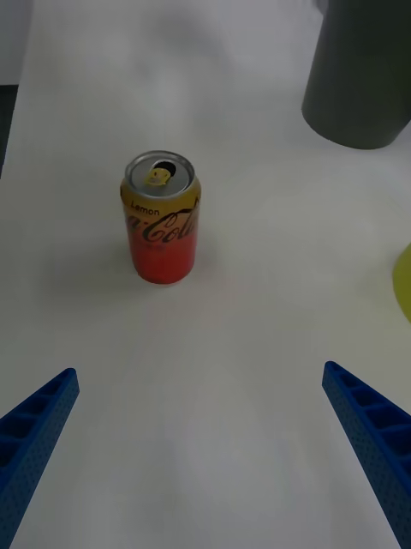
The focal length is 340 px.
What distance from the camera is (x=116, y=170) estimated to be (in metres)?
0.426

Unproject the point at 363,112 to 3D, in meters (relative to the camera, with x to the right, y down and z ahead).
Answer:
(0.219, -0.223, 0.452)

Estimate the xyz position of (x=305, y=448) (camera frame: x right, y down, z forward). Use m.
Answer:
(0.085, 0.141, 0.274)

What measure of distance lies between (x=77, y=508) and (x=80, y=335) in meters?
0.132

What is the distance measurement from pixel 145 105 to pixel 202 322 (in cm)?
36.2

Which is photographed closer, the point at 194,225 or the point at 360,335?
the point at 194,225

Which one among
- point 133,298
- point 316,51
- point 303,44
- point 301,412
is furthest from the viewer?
point 303,44

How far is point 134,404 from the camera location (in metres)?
0.279

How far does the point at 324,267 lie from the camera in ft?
1.230

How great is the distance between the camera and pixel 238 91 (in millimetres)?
553

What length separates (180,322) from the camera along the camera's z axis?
12.75 inches

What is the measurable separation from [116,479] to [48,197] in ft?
1.000

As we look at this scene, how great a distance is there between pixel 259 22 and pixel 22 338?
2.487 ft

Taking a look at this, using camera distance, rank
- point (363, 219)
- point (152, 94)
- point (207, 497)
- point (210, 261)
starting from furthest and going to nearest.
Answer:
point (152, 94) > point (363, 219) > point (210, 261) > point (207, 497)

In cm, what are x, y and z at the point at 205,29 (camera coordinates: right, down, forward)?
(0.6, -49.0, 65.8)

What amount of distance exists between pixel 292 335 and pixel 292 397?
0.194ft

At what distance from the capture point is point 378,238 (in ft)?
1.328

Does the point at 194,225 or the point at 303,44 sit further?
the point at 303,44

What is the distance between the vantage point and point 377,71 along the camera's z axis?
40.8 cm

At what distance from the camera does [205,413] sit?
0.281m

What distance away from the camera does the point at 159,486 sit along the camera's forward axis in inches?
9.83

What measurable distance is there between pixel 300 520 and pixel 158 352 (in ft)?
0.555
